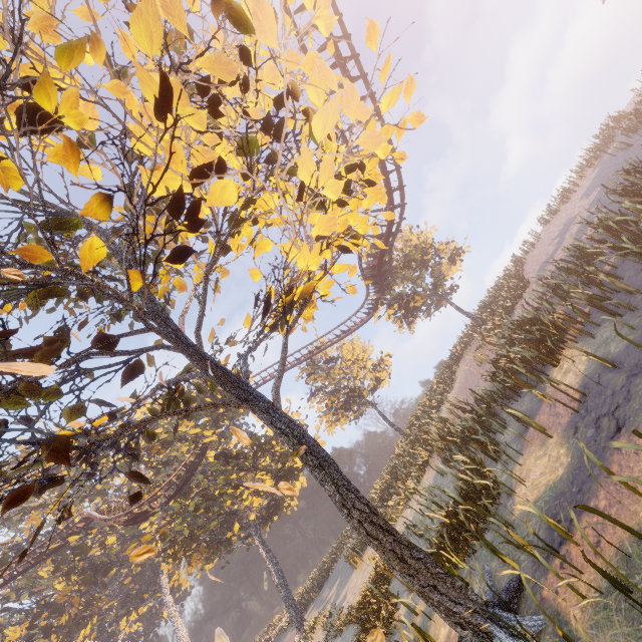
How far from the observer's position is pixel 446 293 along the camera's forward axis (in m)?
28.2

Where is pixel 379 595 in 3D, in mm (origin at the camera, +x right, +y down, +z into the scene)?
(2048, 9575, 11203)

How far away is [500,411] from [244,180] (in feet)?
39.4

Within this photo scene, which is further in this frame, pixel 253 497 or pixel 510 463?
pixel 253 497

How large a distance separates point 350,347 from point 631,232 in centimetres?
2980

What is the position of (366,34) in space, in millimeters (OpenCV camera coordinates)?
(778, -4883, 5473)

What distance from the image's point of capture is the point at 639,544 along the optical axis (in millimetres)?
3863

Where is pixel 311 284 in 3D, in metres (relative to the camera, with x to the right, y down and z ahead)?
(-0.17, -0.67, 5.85)

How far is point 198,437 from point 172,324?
81.4 feet

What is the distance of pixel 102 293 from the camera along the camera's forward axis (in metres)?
5.02

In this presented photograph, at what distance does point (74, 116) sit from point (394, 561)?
21.0ft

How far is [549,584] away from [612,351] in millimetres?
5058

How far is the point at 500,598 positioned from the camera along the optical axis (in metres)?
4.92

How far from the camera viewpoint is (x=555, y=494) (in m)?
5.99

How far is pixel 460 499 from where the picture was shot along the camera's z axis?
874cm

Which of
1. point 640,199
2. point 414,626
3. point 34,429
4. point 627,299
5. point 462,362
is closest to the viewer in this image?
point 34,429

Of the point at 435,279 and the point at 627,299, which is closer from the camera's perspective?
the point at 627,299

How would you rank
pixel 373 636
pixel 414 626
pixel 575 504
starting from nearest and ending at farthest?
1. pixel 373 636
2. pixel 575 504
3. pixel 414 626

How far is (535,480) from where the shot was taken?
6922mm

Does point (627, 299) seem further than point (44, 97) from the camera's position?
Yes

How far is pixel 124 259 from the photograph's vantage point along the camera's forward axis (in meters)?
3.62

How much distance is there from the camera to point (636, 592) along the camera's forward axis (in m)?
3.55

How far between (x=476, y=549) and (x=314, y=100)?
9.45 meters
